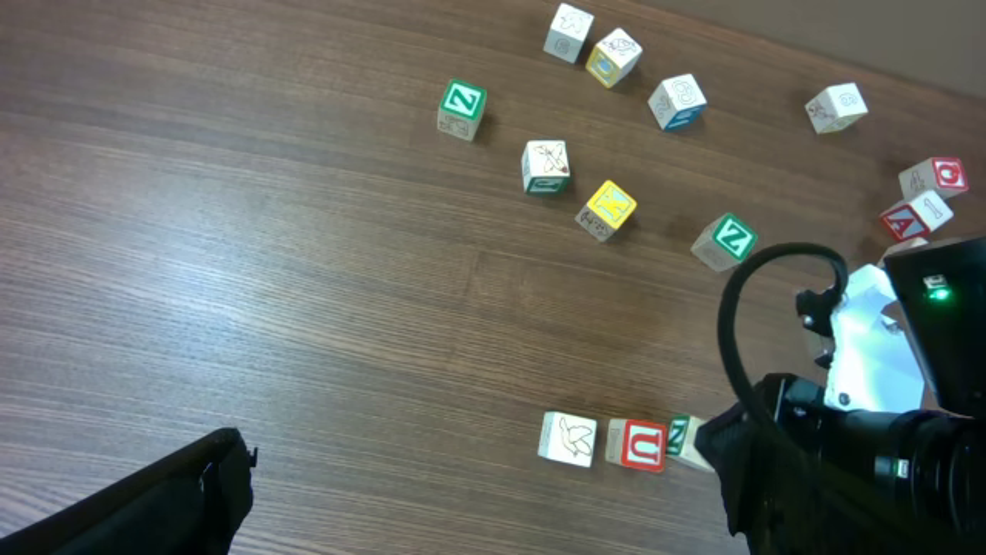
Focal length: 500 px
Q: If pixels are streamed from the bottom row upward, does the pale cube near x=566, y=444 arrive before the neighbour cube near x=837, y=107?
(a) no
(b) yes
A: b
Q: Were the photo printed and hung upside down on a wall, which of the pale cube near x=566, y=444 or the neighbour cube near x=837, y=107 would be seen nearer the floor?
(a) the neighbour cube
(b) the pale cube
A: a
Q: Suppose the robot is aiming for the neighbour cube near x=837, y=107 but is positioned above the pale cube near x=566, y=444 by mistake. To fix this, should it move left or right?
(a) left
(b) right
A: b
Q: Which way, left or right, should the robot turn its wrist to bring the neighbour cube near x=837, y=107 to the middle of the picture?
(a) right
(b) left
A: a
